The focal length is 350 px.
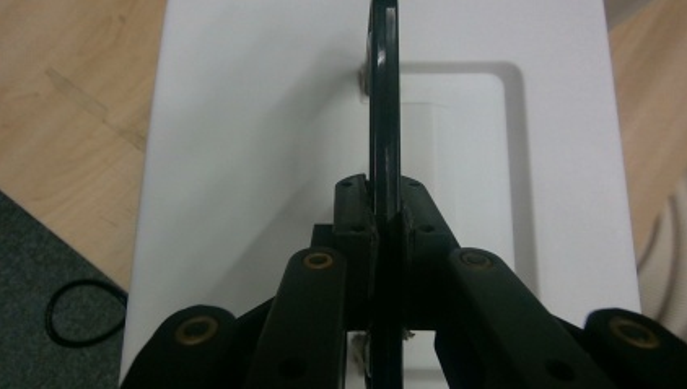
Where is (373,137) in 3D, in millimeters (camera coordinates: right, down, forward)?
(8, -15, 94)

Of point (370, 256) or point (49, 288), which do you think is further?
point (49, 288)

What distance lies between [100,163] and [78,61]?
8.0cm

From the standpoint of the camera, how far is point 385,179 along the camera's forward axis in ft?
0.30

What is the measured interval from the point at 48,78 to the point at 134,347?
210mm

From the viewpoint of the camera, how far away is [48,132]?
0.25m

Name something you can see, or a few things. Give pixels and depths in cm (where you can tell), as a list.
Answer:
- thin handle [385,121]: 9.3 cm
- lid [243,161]

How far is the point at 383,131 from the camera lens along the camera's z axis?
0.306ft

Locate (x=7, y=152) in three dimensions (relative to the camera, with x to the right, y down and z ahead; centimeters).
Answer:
(-23.4, -3.0, 24.4)

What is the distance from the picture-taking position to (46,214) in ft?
0.78

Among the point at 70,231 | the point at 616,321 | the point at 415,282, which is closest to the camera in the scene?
the point at 616,321

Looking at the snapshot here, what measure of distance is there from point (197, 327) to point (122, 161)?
232 mm

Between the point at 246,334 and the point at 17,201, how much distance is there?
0.882 ft

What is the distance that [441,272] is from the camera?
0.251ft

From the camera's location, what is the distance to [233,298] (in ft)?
0.58

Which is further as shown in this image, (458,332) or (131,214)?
(131,214)

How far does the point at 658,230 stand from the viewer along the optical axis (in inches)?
11.97

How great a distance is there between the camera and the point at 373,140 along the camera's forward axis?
9.4 cm
